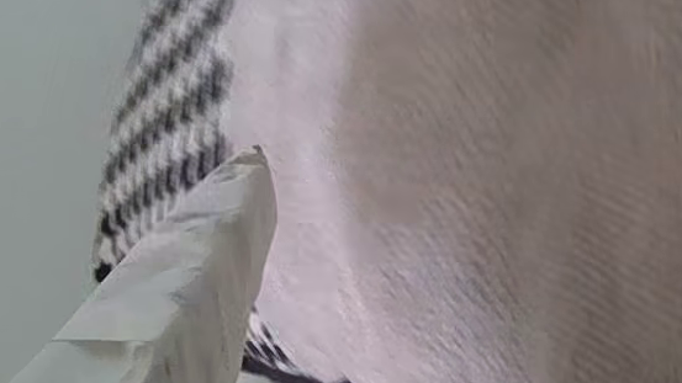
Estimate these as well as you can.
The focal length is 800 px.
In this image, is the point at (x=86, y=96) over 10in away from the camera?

Yes

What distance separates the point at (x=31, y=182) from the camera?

About 21.3in

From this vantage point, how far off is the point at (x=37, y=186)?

About 21.3in

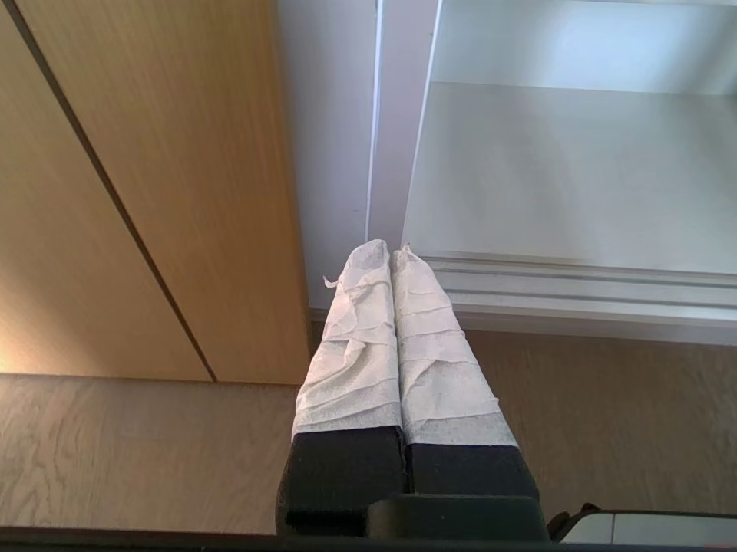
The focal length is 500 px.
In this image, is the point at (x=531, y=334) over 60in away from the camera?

No

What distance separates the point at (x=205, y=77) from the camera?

About 12.9in

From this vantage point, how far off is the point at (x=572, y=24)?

About 41.2in

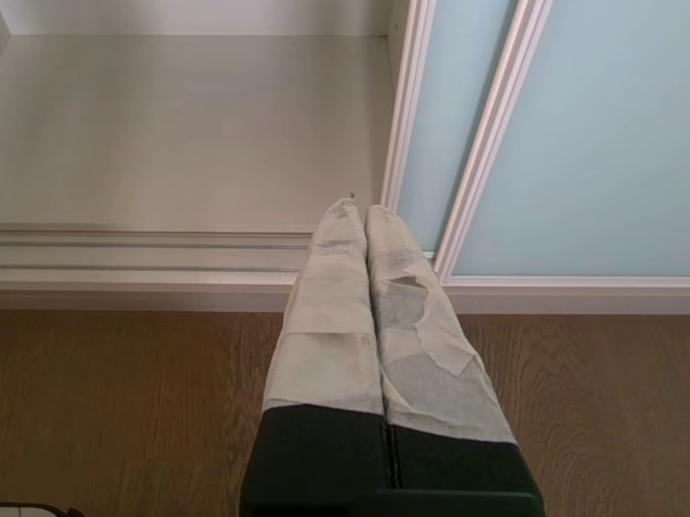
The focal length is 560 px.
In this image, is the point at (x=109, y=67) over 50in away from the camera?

No

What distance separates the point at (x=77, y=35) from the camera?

About 43.0in

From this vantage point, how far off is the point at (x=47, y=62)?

About 41.1in

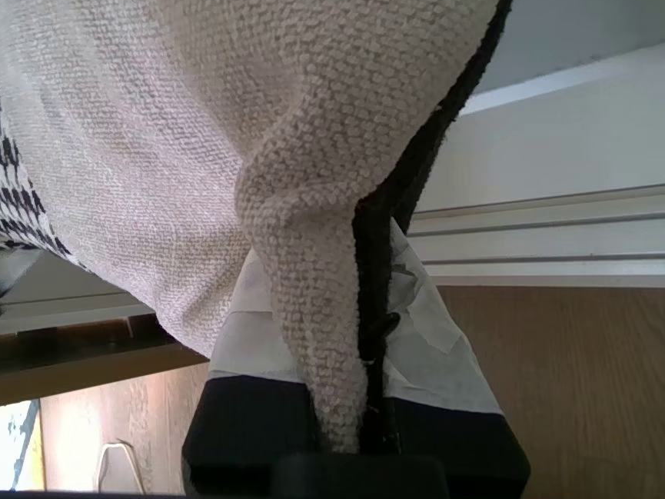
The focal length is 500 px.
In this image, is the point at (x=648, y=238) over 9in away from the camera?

Yes

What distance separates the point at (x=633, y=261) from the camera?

About 21.6in

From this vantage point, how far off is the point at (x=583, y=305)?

About 25.6in

